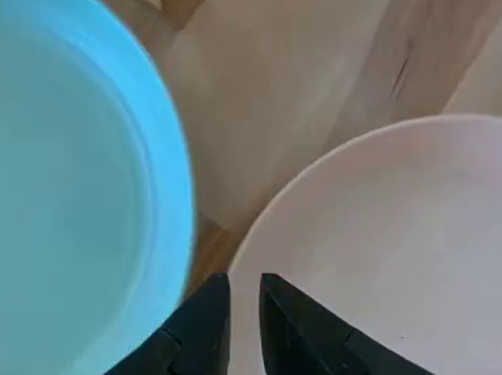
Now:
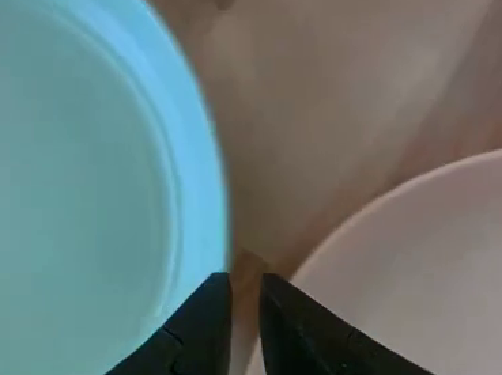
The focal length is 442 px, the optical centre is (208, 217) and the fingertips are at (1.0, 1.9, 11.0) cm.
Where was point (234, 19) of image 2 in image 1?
[189, 38]
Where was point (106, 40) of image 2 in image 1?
[90, 57]
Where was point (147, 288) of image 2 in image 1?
[127, 263]
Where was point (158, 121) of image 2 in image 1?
[133, 119]
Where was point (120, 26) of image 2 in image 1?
[99, 44]
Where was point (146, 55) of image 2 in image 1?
[124, 67]
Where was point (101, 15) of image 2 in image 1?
[86, 37]
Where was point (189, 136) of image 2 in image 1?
[159, 129]
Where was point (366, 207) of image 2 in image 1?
[300, 173]
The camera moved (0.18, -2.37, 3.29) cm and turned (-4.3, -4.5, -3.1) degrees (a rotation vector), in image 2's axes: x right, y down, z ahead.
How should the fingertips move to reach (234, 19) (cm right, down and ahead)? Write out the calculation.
Same point in image 1: (189, 38)
Lens distortion: small
With the camera's turn undone = (189, 38) rotated by (4.3, 4.5, 3.1) degrees = (235, -2)
Parallax in y = -2 - 19 = -21 px
Pixels from centre = -2 - 217 = -219 px
Depth = (focal length · move down - pixels from centre · move ahead) / parallax = (442 · (-2.37) - (-219) · 3.29) / (-21) = (-1047.54 - (-720.51)) / (-21) = -327.03 / (-21) = 15.6 cm
Right of the camera = (x - centre x) · depth / focal length = (234 - 208) · 15.6 / 442 = 0.9 cm
Down from the camera = (y - centre y) · depth / focal length = (19 - 217) · 15.6 / 442 = -7.0 cm
From the fingertips = (right, down, depth) - fingertips = (0.9, -7.0, 15.6) - (1.0, 1.9, 11.0) = (-0.1, -8.9, 4.6) cm
Between the fingers? no
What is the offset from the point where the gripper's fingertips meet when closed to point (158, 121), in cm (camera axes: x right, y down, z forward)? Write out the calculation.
Same point in image 1: (133, 119)
Lens distortion: small
With the camera's turn undone = (133, 119) rotated by (4.3, 4.5, 3.1) degrees = (174, 82)
Parallax in y = 82 - 121 = -39 px
Pixels from centre = 82 - 217 = -135 px
Depth = (focal length · move down - pixels from centre · move ahead) / parallax = (442 · (-2.37) - (-135) · 3.29) / (-39) = (-1047.54 - (-444.15)) / (-39) = -603.39 / (-39) = 15.5 cm
Right of the camera = (x - centre x) · depth / focal length = (158 - 208) · 15.5 / 442 = -1.8 cm
Down from the camera = (y - centre y) · depth / focal length = (121 - 217) · 15.5 / 442 = -3.4 cm
From the fingertips = (right, down, depth) - fingertips = (-1.8, -3.4, 15.5) - (1.0, 1.9, 11.0) = (-2.8, -5.3, 4.5) cm
Between the fingers? no
